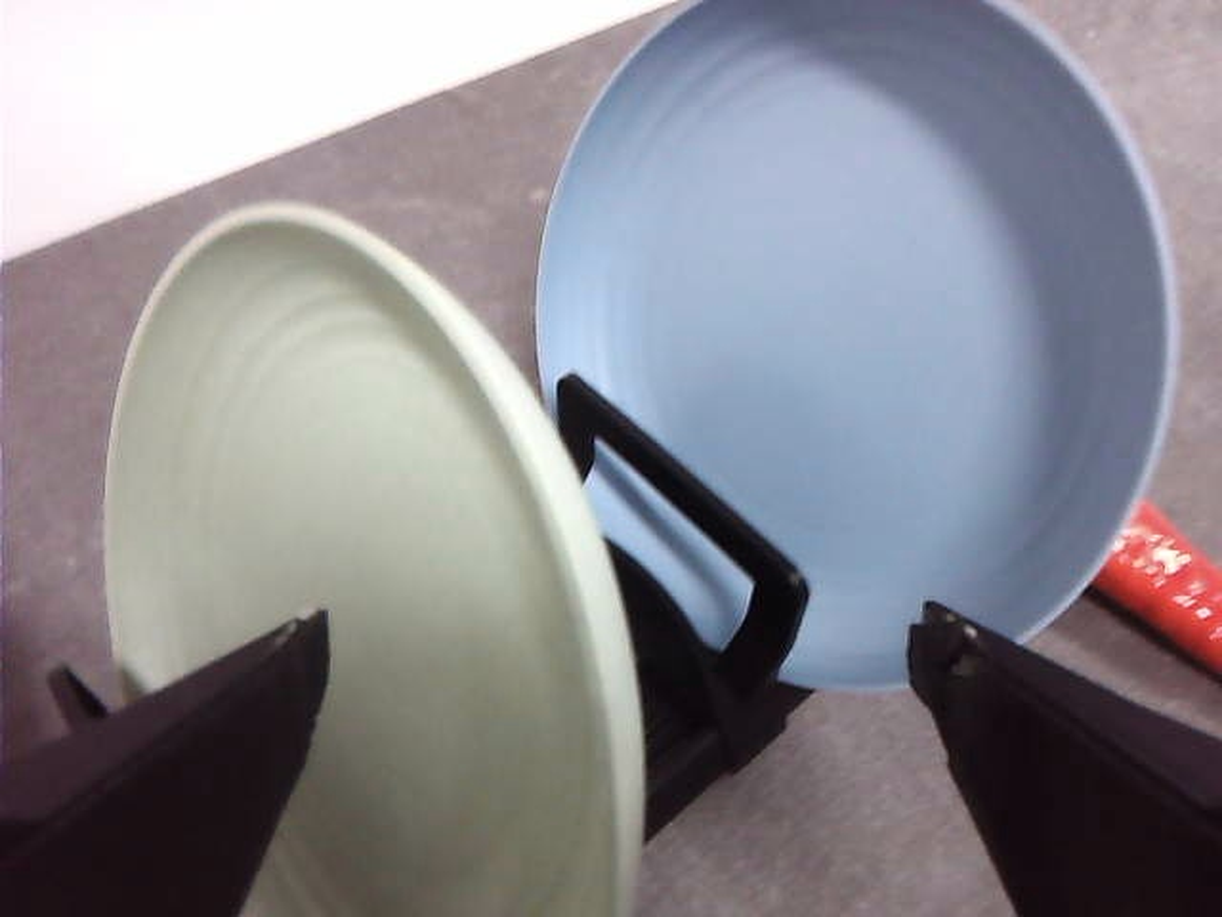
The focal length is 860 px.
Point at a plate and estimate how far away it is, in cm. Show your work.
Position in the image: (860, 262)
Opposite edges: (653, 36), (1095, 568)
Size in pixels = sqrt((1095 - 653)^2 + (568 - 36)^2) = 692 px
True size: about 19.2 cm
Depth = focal length * true size / size in pixels = 860 * 19.2 / 692 = 23.9 cm
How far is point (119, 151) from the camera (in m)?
0.44
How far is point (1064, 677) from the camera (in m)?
0.09
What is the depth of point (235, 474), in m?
0.21
